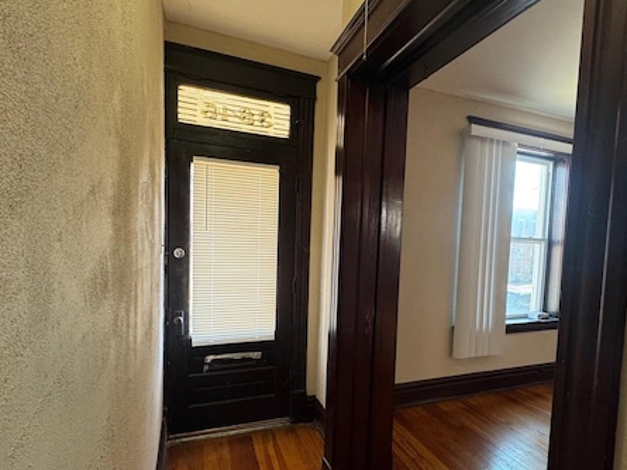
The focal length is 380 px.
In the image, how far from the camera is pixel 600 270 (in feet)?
1.89

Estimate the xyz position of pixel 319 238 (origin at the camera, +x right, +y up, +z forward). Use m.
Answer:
(0.06, -0.04, 2.69)

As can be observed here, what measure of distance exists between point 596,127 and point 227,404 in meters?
2.55

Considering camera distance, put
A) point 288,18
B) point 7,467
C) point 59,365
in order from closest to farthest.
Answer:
1. point 7,467
2. point 59,365
3. point 288,18

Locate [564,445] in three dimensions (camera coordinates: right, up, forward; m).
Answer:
(0.47, -0.39, 0.62)

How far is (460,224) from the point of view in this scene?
118 inches

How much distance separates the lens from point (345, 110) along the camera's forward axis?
5.87ft

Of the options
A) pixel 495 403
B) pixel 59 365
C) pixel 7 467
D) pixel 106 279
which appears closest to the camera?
pixel 7 467

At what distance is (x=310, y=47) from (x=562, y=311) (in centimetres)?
240

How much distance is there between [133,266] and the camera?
1.17 metres

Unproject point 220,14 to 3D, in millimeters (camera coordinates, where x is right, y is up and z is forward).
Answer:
(-501, 1231, 2316)

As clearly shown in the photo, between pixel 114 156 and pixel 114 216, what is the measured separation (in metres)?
0.13

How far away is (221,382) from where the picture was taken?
251 centimetres

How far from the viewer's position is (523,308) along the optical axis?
11.3 feet

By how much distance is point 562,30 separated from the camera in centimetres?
201

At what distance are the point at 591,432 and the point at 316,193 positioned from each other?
2.24 metres

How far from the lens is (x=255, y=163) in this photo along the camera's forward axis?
256 centimetres

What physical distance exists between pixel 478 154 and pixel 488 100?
0.47m

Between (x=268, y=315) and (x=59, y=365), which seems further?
(x=268, y=315)

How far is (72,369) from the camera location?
0.60 m

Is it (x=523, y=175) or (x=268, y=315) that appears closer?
(x=268, y=315)

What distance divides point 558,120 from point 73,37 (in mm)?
3811

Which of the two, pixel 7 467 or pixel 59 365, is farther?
pixel 59 365
